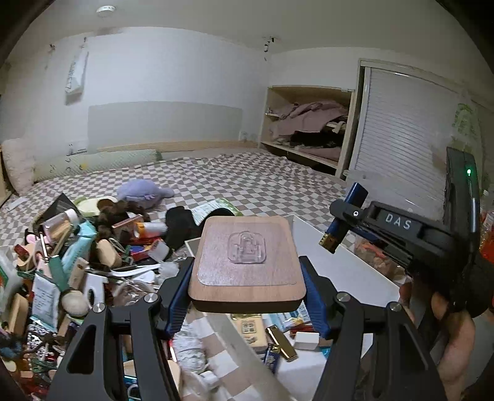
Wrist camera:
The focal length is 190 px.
Q1. Set the gripper width for the wooden block at <223, 286>: how wide is it? Tell me briefly.
A1. Close to 6.2 cm.

Q2. Please identify which of the closet at <285, 144> and the purple plush toy is nearest the camera. Tell me briefly.
A2. That's the purple plush toy.

Q3. How far apart are the closet at <285, 144> and the wooden block at <223, 286> in real space, point to point? Tell me briefly.
A3. Straight line: 152.1 cm.

